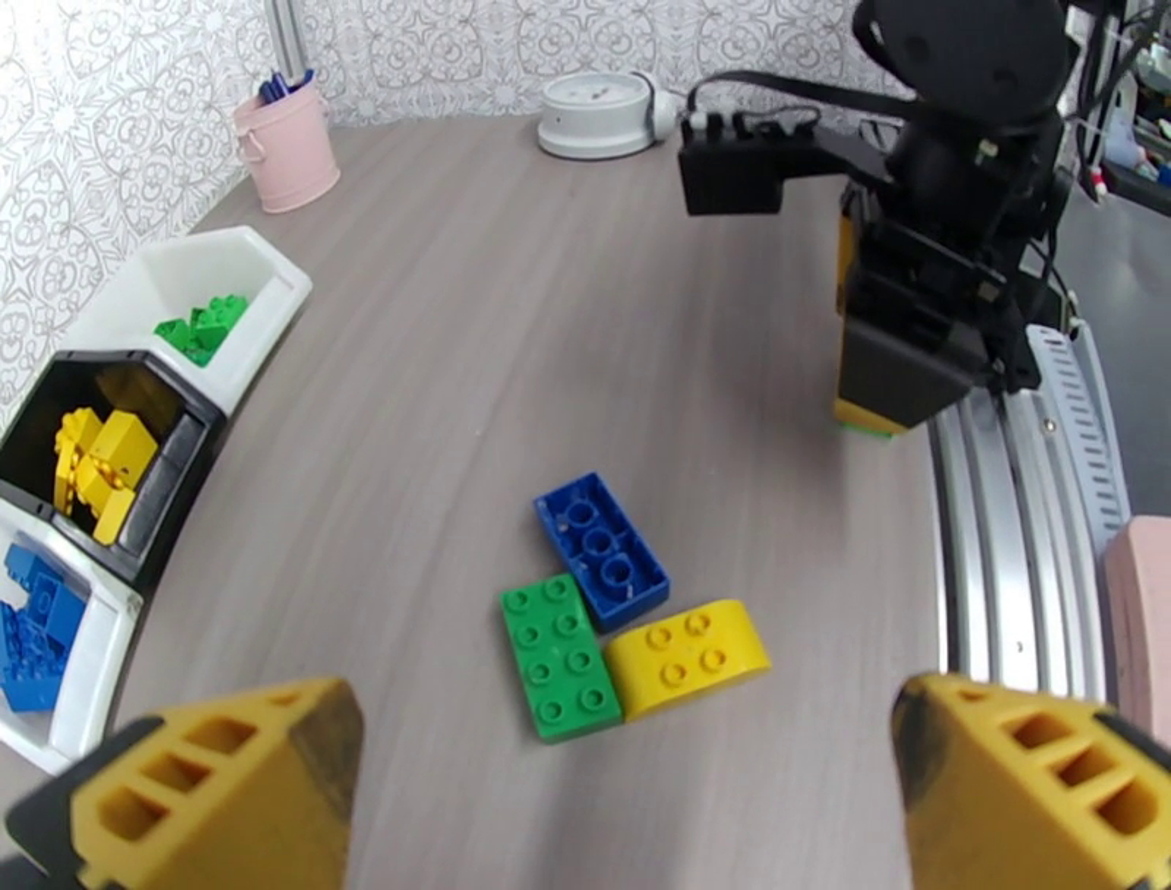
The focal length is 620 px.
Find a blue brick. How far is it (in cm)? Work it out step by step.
Location: (619, 576)
Edge pixels: (568, 568), (636, 532)
Apparent size = sqrt((636 - 568)^2 + (568 - 532)^2) = 77 px
Real size: about 3.3 cm
Depth = focal length * real size / apparent size = 620 * 3.3 / 77 = 26.6 cm
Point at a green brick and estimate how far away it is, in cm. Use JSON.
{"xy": [571, 697], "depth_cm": 21.2}
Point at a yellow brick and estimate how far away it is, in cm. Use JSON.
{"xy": [693, 653], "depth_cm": 22.0}
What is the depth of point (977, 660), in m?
0.223
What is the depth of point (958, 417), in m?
0.314
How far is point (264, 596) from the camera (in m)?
0.259
